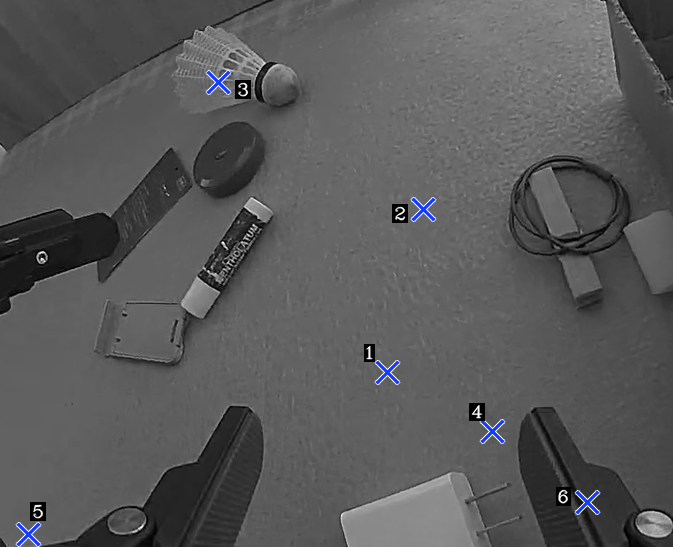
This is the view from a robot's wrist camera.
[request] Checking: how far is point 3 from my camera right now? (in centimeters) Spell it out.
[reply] thirty-two centimetres
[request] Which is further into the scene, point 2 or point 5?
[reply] point 5
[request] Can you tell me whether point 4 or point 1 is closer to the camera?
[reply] point 4
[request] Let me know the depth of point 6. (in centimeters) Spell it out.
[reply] seven centimetres
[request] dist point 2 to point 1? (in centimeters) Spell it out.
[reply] eight centimetres
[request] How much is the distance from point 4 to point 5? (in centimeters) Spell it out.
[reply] thirty-four centimetres
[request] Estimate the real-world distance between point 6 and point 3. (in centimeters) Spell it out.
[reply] thirty-two centimetres
